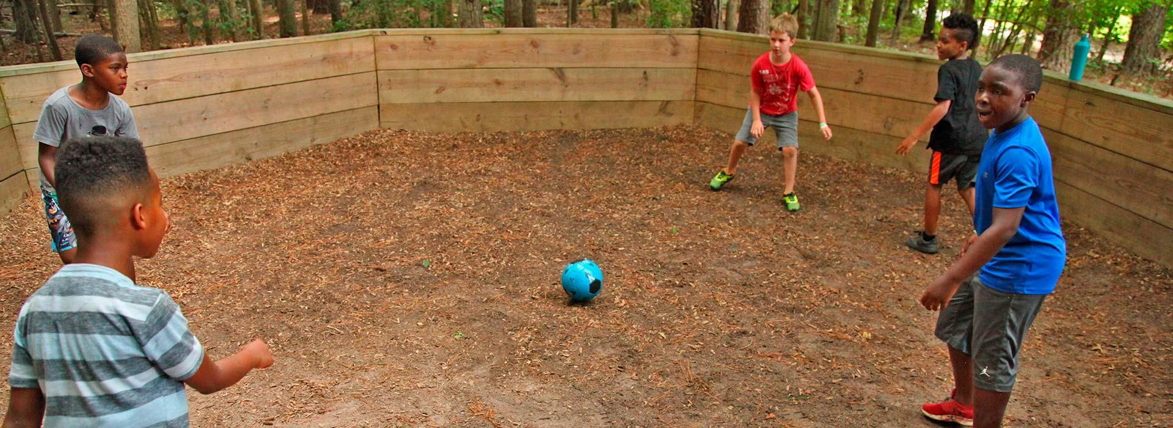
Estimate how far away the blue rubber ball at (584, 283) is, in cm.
467.2
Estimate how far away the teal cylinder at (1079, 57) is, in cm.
598.6
